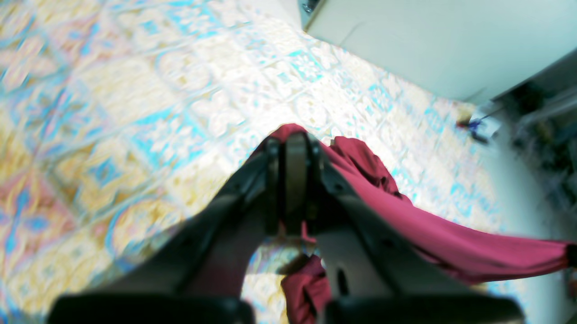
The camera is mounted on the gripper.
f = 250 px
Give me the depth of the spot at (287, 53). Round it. The distance from the camera to the spot at (287, 53) is 54 cm.
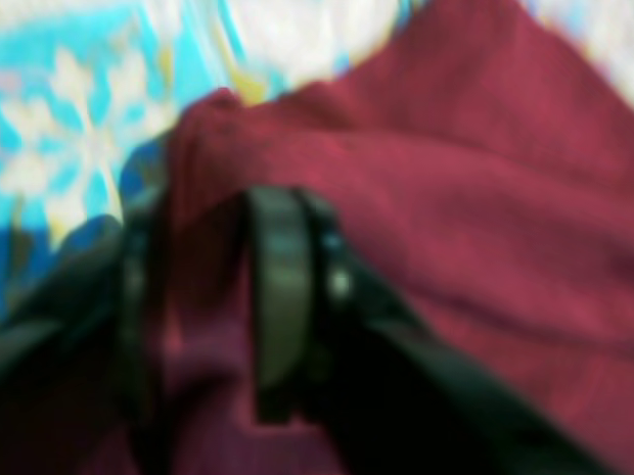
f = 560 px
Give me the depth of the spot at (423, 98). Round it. The distance from the camera to the spot at (423, 98) is 20 cm.
